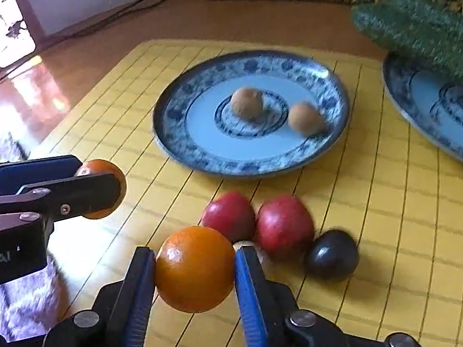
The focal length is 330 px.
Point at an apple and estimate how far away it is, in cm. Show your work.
Position in the image: (227, 213)
Endpoints: (209, 203), (254, 229)
Apparent size = √((254 - 209)² + (229 - 203)²) = 52 px
Actual size ≈ 2.7 cm
Depth = focal length · actual size / apparent size = 330 · 2.7 / 52 = 17.1 cm
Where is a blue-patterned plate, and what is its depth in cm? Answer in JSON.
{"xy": [197, 128], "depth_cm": 25.1}
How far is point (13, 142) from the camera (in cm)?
28.2
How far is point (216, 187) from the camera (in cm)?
21.6
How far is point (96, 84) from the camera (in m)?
0.344
